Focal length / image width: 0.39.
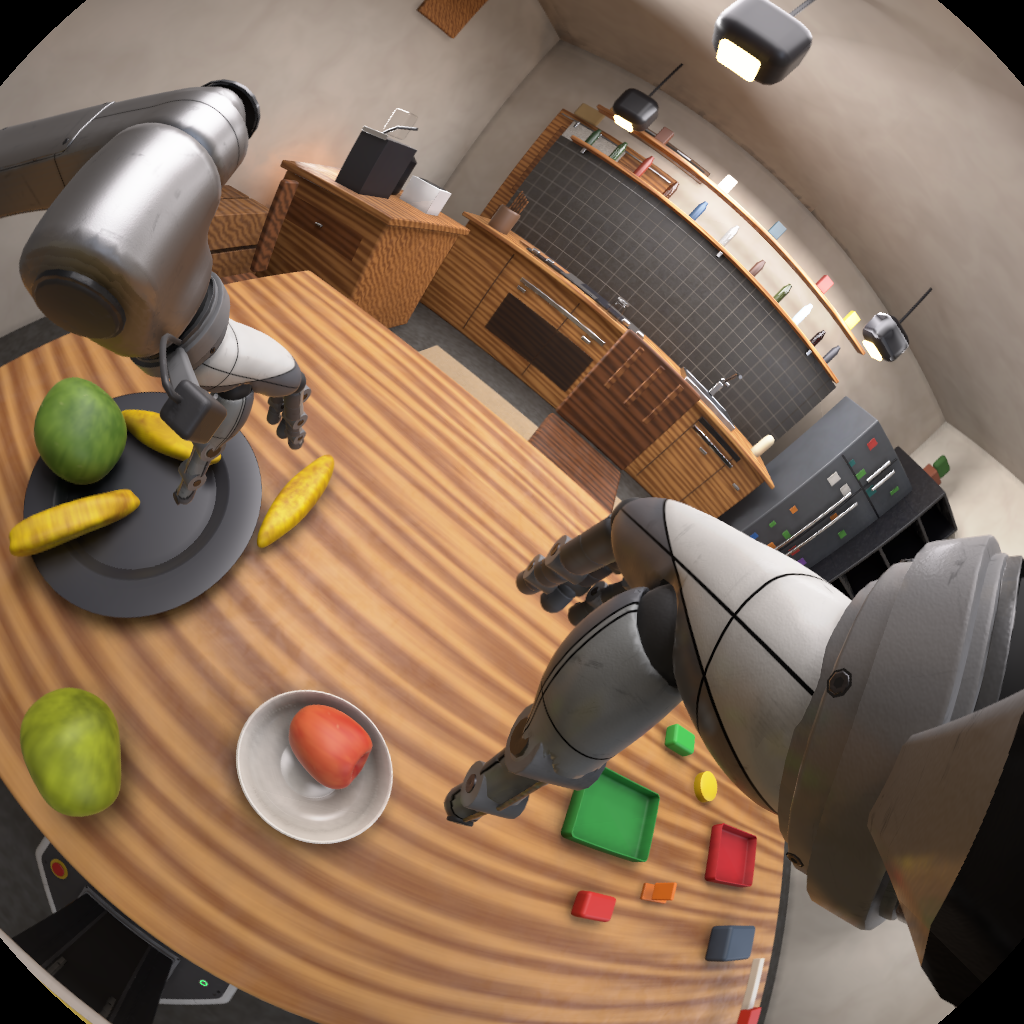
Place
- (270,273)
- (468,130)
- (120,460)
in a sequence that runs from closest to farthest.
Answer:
(120,460)
(270,273)
(468,130)

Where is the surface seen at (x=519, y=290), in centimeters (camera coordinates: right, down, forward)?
(5.9, -174.2, 283.0)

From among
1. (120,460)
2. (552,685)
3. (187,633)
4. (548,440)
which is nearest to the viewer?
(552,685)

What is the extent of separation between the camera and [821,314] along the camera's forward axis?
276.9 cm

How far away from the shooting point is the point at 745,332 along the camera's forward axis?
2.822 m

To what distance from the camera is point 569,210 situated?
2.762 m

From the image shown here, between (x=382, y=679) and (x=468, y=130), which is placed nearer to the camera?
(x=382, y=679)

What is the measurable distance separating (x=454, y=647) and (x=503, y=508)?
1.157ft

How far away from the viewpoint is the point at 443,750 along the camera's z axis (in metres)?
0.480

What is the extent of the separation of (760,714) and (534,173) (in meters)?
3.971

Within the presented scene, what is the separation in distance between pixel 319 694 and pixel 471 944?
40.0 cm

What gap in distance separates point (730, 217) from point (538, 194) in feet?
5.943

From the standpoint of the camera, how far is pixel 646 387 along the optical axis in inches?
70.04

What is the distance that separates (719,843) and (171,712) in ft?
3.271

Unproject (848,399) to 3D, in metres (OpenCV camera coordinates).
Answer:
(3.037, -1.015, 2.627)

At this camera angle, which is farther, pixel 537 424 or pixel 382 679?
pixel 537 424

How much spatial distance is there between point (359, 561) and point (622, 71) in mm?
4751

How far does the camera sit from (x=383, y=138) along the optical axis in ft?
4.394

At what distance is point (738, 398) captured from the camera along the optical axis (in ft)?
10.331

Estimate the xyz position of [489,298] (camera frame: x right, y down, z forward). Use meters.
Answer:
(-0.182, -1.731, 2.938)

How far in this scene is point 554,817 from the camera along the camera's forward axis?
49.2 centimetres

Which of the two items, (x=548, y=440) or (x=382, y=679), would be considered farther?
(x=548, y=440)

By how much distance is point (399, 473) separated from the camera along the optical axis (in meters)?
0.744
